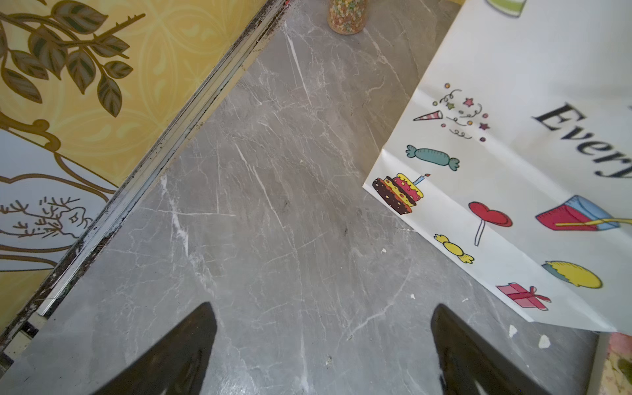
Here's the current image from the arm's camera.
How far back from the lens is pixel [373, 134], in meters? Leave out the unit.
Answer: 0.29
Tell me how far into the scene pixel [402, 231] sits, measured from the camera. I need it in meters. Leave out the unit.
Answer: 0.25
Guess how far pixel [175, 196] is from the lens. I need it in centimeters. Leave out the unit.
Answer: 27
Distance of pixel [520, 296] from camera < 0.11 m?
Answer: Nope
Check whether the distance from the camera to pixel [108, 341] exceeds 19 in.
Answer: Nope
